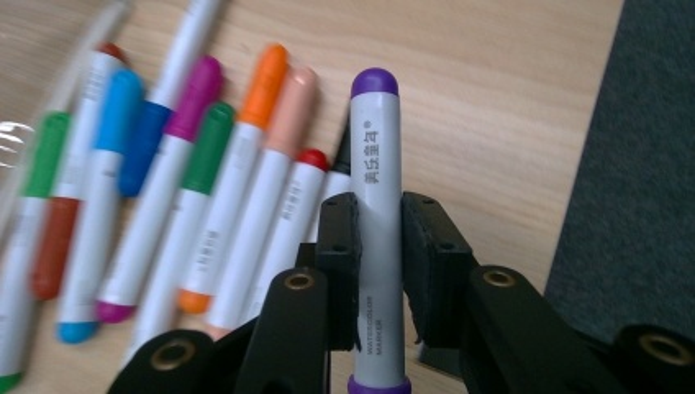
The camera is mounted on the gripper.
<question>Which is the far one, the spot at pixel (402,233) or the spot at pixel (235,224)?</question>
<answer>I think the spot at pixel (235,224).</answer>
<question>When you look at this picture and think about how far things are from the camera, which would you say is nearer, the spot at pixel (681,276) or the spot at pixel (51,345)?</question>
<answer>The spot at pixel (51,345) is nearer the lens.</answer>
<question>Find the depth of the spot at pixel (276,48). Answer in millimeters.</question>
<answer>It's about 180 millimetres away.</answer>
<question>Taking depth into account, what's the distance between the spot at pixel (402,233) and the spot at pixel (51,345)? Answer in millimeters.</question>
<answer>~178 millimetres</answer>
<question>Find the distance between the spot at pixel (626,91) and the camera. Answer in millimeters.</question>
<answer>It's roughly 825 millimetres from the lens.</answer>
